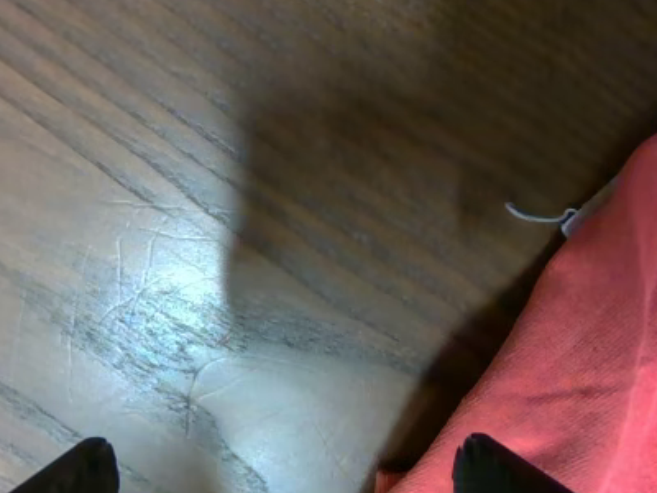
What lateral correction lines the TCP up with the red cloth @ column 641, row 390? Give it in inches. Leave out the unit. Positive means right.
+3.5
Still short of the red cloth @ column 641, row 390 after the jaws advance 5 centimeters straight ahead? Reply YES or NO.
NO.
